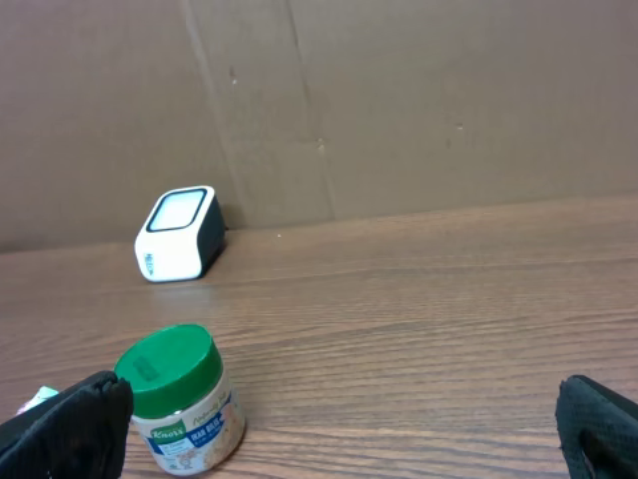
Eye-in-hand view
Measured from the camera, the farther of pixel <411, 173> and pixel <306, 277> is pixel <411, 173>.
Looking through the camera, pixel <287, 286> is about 20 in away.
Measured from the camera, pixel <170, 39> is 24 in away.
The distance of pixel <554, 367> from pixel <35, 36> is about 31 in.
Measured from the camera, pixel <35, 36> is 26 in away.
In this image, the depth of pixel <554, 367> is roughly 12 in.
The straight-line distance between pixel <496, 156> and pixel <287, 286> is 13 in.
